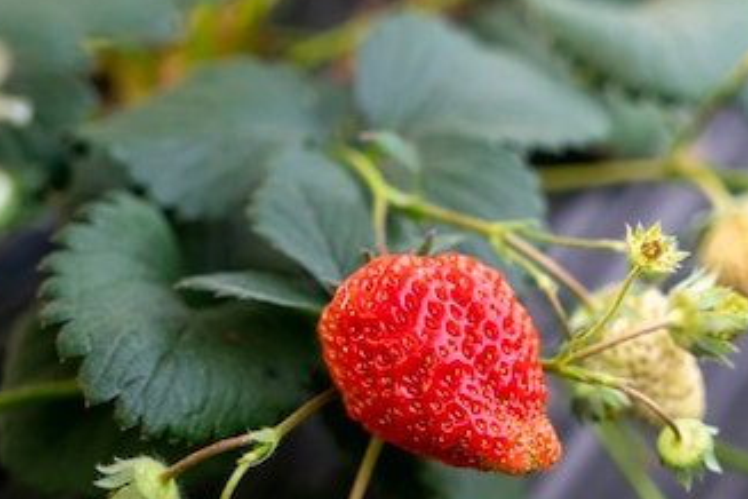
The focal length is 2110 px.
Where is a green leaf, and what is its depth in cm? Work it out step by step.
Position in the image: (168, 333)
Endpoints: (56, 252), (282, 415)
Apparent size = √((282 - 56)² + (415 - 252)²) = 279 px
Physical size ≈ 4.2 cm
Depth = focal length · physical size / apparent size = 2110 · 4.2 / 279 = 31.8 cm
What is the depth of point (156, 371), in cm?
31.1
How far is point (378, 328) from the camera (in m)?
0.30
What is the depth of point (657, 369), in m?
0.33
